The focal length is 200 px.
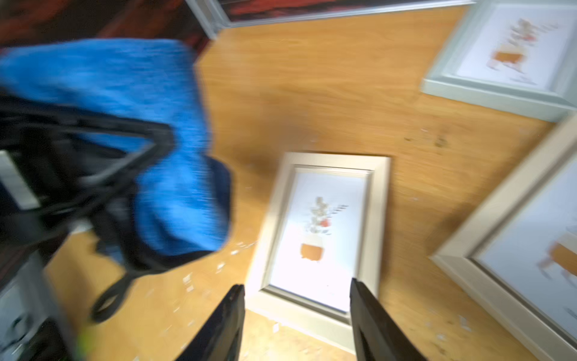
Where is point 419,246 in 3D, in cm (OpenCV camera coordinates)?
(13.7, 6.4, 20.9)

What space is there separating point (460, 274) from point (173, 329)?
33.1 cm

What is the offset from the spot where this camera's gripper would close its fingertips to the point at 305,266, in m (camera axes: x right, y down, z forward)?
(0.020, 0.044, 0.143)

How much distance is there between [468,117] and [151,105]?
1.073ft

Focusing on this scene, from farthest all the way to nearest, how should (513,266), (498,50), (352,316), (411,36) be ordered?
(411,36), (498,50), (513,266), (352,316)

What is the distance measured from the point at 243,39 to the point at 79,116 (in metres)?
0.524

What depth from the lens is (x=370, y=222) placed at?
0.757ft

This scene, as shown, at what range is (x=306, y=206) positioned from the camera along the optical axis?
268 millimetres

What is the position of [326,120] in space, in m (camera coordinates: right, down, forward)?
(0.062, -0.088, 0.320)

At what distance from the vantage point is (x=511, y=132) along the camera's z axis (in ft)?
0.733

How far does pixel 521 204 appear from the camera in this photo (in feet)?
0.591

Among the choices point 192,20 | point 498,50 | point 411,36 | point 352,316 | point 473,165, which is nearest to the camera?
point 352,316

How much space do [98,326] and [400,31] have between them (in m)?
0.657

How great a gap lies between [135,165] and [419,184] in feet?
0.874

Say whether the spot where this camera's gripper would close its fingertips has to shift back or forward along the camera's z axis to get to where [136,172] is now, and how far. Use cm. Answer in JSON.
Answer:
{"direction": "forward", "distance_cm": 1.9}

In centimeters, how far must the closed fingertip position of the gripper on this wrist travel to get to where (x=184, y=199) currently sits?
8.4

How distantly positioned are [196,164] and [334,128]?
23.4 cm

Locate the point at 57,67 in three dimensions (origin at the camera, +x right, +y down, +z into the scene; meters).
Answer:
(-0.105, -0.048, 0.092)

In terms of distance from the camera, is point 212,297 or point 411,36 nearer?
point 212,297

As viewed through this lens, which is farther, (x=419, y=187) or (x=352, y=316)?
(x=419, y=187)

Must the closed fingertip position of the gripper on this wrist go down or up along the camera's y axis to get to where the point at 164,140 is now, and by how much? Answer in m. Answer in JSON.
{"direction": "up", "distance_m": 0.071}

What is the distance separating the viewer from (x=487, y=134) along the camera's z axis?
0.230 m

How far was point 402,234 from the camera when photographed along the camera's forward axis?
0.218 metres

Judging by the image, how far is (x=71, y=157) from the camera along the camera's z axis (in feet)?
0.333

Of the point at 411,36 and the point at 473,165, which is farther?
the point at 411,36

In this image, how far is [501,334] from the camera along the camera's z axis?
166 mm

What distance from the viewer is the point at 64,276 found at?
0.379 meters
